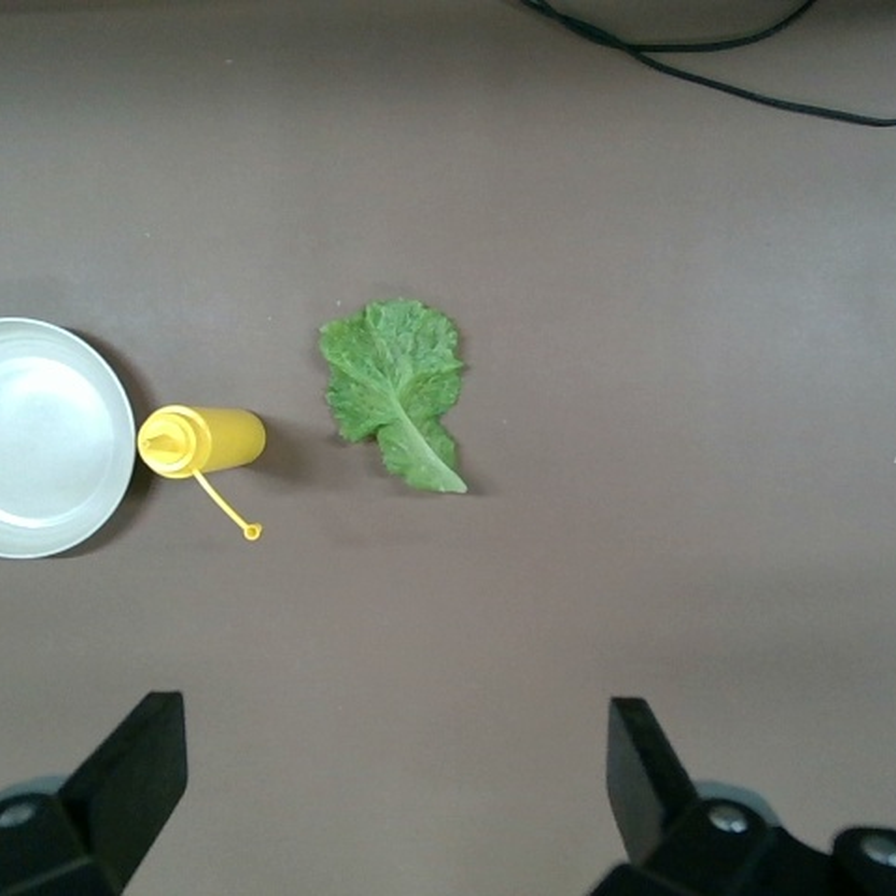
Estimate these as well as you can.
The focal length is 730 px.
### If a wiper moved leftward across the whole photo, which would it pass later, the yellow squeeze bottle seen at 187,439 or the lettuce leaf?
the yellow squeeze bottle

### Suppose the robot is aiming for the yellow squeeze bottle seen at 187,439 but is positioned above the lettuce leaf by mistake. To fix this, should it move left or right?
left

